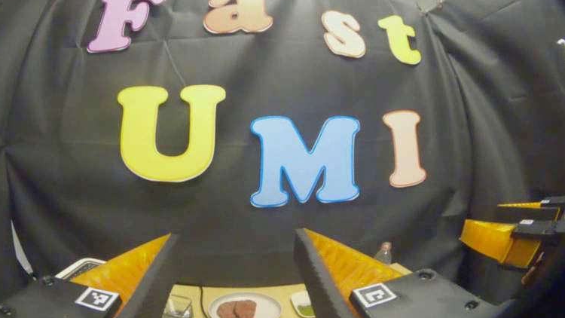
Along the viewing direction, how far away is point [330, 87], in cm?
81.3 cm

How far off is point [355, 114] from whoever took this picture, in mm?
813 mm

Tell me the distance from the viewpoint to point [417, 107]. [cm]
87.3 cm

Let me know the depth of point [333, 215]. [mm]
766 mm

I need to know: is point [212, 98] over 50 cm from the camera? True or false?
true

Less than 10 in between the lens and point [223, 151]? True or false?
false

